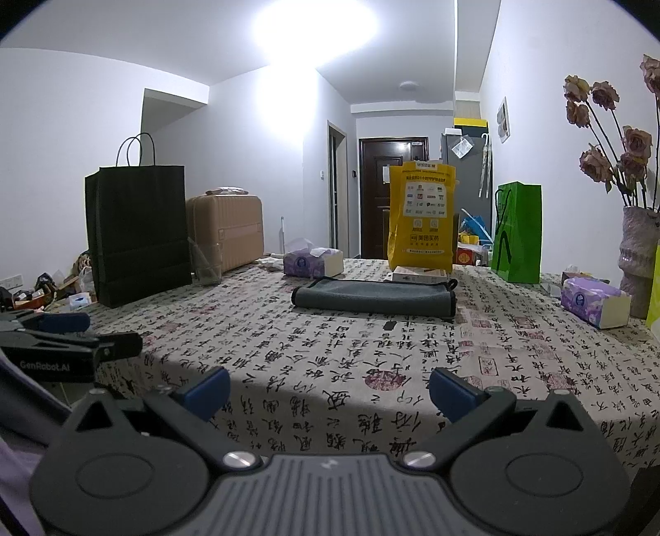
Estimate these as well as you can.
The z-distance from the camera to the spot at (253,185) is 3.26 m.
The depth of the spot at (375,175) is 4.87 m.
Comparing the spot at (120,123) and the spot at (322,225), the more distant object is the spot at (322,225).
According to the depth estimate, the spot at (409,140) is 4.52 m from the camera.
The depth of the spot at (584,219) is 0.87 m.
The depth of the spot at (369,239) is 5.19 m.
